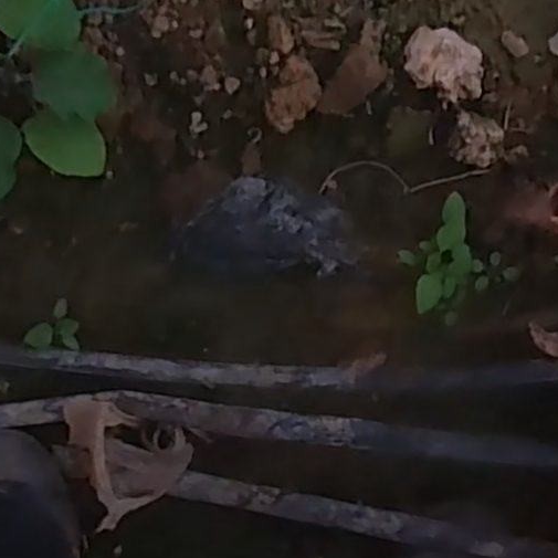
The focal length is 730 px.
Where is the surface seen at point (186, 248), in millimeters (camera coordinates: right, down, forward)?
(-70, -23, 556)

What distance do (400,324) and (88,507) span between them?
0.277 m

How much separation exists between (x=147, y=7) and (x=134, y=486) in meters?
0.344

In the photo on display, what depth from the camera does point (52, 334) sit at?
54.5 centimetres

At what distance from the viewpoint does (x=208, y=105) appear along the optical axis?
54.3cm

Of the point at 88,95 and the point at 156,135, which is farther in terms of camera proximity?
the point at 156,135

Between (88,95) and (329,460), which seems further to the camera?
(329,460)

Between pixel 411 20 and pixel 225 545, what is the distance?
0.420 m

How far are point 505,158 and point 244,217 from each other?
0.656ft

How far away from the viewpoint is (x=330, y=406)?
56.5cm

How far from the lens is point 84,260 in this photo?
0.568 metres

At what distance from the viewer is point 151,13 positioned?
517 millimetres

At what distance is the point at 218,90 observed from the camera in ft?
1.757

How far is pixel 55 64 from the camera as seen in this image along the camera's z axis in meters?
0.476

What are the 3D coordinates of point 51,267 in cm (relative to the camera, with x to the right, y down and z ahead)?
(-17.4, -0.8, 56.8)

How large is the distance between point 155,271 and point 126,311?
38mm

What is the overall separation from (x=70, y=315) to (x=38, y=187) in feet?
0.328

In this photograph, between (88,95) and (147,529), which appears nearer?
(88,95)

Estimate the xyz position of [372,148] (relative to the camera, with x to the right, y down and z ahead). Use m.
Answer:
(0.072, -0.100, 0.562)

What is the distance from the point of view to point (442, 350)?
564 millimetres

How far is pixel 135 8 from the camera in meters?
0.522
